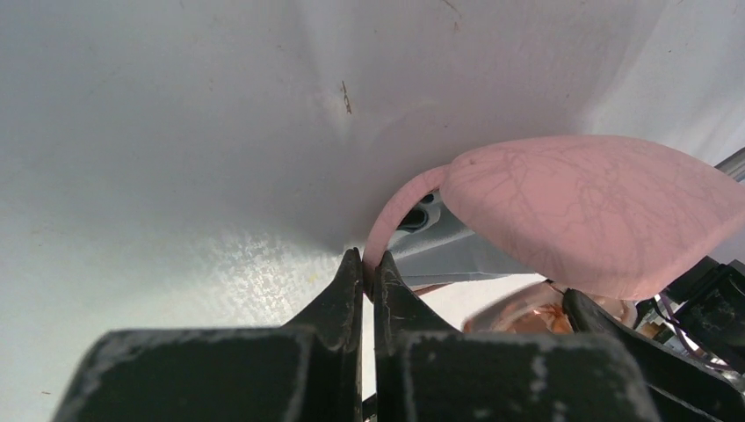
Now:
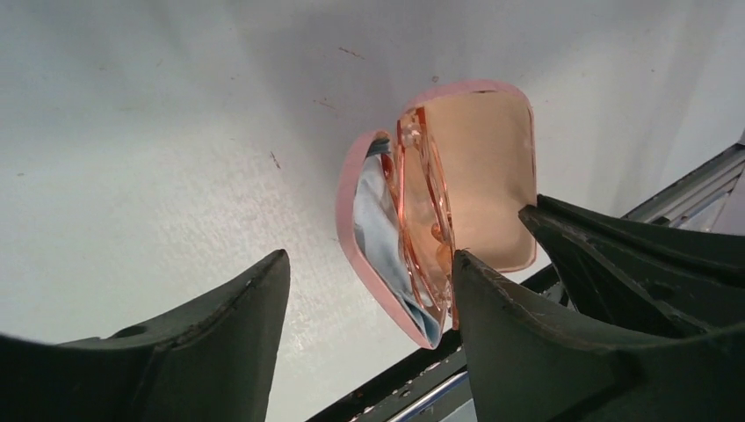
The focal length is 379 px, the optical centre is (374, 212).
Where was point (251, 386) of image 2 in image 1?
on the gripper
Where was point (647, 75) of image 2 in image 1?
out of view
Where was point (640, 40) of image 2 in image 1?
out of view
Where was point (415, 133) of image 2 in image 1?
moved
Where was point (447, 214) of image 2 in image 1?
moved
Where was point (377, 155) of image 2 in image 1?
moved
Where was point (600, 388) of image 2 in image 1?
on the gripper
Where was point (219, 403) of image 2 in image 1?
on the gripper
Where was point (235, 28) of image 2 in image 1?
out of view
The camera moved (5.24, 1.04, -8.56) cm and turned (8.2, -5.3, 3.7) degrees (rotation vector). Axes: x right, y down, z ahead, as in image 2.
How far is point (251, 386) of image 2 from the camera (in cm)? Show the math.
In image 1: it moves with the camera, so can't triangulate
Estimated depth: about 10.2 cm
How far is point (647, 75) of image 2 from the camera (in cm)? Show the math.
In image 1: out of view, so can't triangulate
Estimated depth: about 33.6 cm
